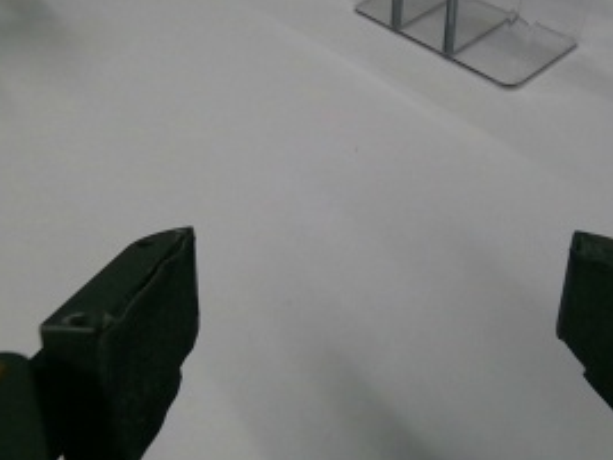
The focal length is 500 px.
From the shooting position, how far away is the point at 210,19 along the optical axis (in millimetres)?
333

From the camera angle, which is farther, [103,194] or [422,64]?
[422,64]

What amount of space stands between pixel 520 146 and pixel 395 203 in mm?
65

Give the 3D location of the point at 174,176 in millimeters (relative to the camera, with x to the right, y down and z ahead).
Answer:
(-64, -26, 244)

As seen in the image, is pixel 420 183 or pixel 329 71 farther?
pixel 329 71

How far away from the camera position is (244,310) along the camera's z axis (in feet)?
0.628

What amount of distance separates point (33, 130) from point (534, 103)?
27.2 cm

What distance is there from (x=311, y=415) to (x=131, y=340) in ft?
0.348

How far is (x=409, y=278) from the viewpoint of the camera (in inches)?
7.38

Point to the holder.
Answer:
(486, 3)

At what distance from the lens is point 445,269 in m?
0.187

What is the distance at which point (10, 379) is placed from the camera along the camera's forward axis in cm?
6.3

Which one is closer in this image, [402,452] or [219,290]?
[402,452]

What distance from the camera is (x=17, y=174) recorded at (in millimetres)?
265

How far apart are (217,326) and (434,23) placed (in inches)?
7.78

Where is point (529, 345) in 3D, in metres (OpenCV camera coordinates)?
(0.075, 0.039, 0.164)

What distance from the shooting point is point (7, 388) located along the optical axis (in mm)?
61

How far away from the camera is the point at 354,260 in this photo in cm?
19.6
